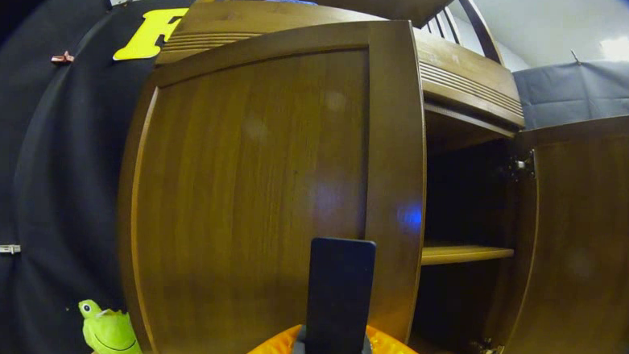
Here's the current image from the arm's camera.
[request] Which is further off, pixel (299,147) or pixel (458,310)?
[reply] pixel (458,310)
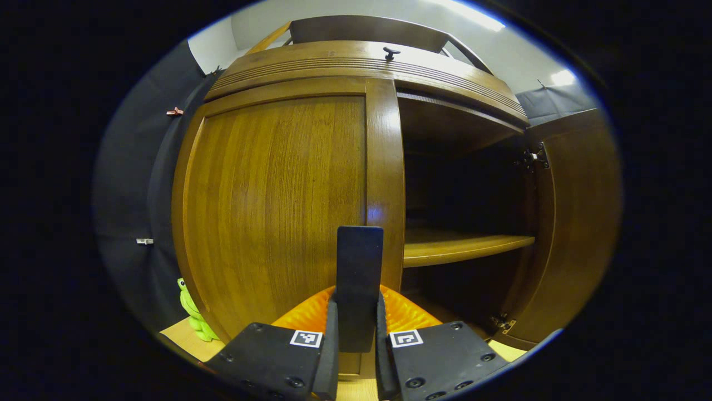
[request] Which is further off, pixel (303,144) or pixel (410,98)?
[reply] pixel (410,98)
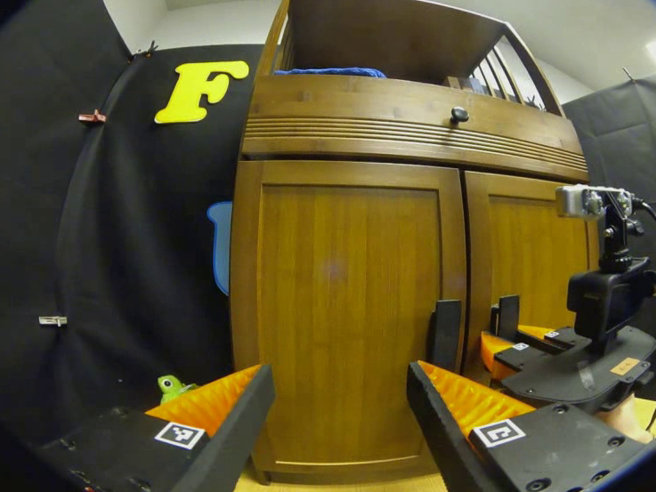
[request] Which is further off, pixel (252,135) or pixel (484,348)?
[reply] pixel (252,135)
